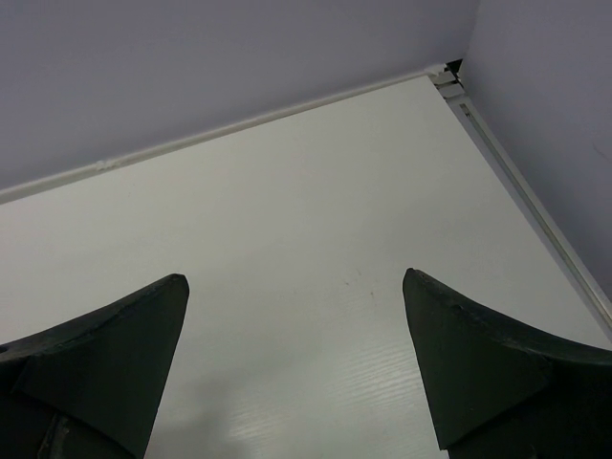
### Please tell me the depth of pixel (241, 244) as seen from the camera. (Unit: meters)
~0.452 m.

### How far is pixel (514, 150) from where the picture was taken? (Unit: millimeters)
~508 mm.

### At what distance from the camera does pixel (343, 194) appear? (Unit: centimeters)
~47.2 cm.

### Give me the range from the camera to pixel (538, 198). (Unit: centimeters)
~46.7 cm.

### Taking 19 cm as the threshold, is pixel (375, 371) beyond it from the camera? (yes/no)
Yes.

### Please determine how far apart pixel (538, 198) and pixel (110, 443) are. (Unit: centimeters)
~51.2 cm.

